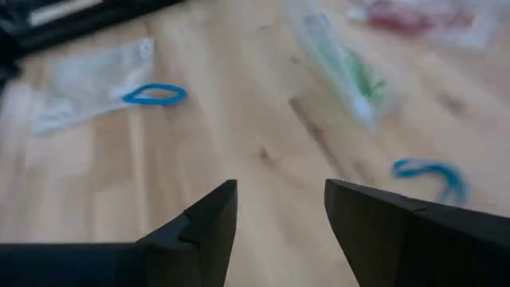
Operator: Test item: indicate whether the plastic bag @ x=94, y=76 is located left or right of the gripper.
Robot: Left.
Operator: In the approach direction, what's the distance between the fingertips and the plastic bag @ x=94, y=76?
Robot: Approximately 11.5 in.
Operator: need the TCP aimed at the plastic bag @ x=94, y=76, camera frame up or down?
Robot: Up.
